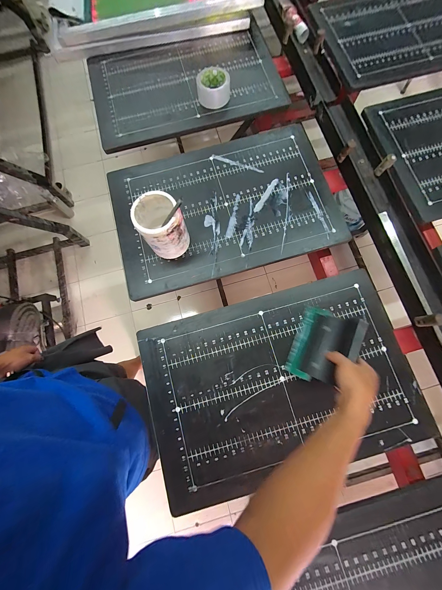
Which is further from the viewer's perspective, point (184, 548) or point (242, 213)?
point (242, 213)

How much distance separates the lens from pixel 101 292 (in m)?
1.52

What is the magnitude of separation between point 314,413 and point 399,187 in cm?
64.6

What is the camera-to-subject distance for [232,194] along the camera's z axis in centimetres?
60.8

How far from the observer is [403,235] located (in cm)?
57.8

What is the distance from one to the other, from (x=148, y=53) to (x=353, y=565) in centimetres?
154.1

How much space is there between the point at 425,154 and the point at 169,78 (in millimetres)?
827

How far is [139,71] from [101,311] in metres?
1.28

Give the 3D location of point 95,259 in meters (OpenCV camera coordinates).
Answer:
(-0.928, -0.263, 1.593)

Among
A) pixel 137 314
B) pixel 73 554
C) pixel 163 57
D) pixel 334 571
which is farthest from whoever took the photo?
pixel 137 314

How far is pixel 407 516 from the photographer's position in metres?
0.45

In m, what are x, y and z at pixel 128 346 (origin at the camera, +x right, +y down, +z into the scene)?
(-0.600, 0.332, 1.405)

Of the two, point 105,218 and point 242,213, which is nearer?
point 242,213

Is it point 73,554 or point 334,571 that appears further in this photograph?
point 334,571

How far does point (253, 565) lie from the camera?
0.725ft

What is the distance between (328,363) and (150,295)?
0.45 metres

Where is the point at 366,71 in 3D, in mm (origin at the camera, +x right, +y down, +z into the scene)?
(475, -727, 704)

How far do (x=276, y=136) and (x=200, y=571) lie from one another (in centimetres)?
88.3

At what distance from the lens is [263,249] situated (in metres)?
0.57

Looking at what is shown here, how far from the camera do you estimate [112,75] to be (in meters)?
0.74

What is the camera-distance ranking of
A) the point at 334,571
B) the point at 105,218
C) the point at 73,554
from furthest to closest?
the point at 105,218
the point at 334,571
the point at 73,554

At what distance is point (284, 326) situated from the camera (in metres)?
0.53

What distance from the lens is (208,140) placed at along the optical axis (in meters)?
0.80
